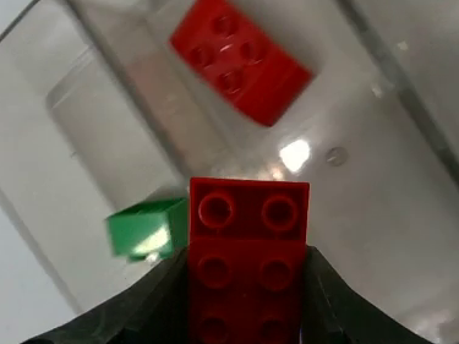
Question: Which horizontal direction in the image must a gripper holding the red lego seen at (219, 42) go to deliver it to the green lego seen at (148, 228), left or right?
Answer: Left

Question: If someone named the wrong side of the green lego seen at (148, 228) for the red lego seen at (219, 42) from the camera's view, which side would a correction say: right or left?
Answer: Right

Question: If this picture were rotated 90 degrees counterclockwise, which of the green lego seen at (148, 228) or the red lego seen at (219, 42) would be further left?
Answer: The red lego

